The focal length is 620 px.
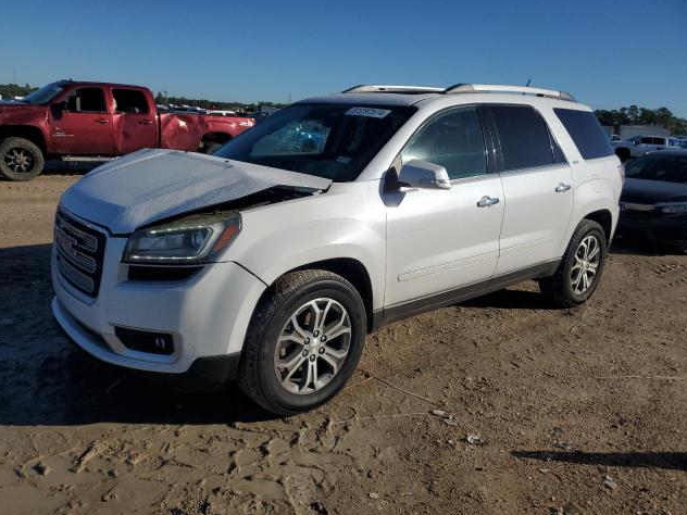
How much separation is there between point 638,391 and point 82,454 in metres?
3.36

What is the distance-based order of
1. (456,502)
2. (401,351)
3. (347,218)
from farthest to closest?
(401,351) > (347,218) > (456,502)

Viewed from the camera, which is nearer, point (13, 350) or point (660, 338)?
point (13, 350)

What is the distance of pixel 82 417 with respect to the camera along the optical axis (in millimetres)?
3339

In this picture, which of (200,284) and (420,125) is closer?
(200,284)

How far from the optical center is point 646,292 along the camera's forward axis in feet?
21.0

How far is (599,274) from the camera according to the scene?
19.1ft

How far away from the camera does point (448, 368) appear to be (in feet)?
14.0

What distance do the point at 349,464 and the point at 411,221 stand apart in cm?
152

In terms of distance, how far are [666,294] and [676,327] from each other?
116cm

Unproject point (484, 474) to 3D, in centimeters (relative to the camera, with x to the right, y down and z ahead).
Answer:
(69, 106, 303)

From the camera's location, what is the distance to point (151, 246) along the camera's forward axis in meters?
3.01

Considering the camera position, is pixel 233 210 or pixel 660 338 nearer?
pixel 233 210

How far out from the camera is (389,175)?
3763 millimetres

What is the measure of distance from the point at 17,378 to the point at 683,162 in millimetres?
9427

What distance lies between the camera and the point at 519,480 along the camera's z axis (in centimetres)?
299

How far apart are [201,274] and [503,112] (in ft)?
9.29

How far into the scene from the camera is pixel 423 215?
153 inches

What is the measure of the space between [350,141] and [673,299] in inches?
160

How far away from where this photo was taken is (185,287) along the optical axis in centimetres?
296

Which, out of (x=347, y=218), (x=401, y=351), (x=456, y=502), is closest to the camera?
(x=456, y=502)

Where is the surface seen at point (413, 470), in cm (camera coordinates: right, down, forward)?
(34, 105, 303)

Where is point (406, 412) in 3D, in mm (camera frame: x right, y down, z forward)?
(365, 905, 3611)
